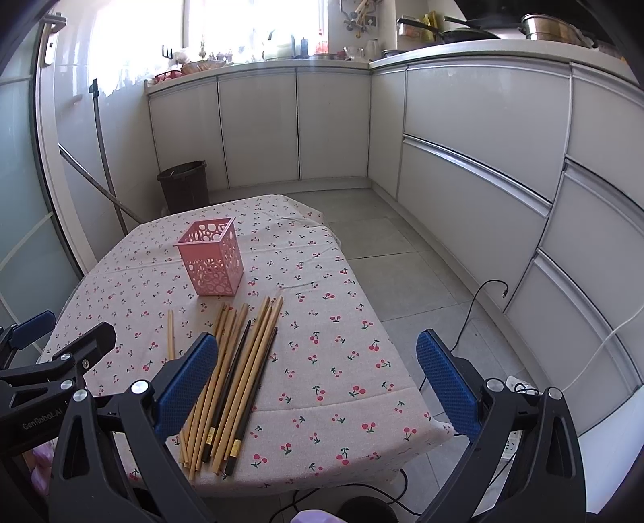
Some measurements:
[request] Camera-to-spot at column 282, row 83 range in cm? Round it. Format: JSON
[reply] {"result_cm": 100}
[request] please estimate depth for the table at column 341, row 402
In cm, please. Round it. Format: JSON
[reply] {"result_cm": 23}
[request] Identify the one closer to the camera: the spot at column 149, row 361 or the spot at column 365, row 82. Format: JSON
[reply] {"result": "spot at column 149, row 361"}
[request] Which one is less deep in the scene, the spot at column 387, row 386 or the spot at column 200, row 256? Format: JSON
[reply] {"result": "spot at column 387, row 386"}
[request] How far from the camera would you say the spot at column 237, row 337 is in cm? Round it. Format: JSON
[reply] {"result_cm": 30}
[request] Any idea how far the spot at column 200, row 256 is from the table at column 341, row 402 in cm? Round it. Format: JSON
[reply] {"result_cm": 26}
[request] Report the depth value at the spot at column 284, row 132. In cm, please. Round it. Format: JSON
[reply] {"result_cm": 117}
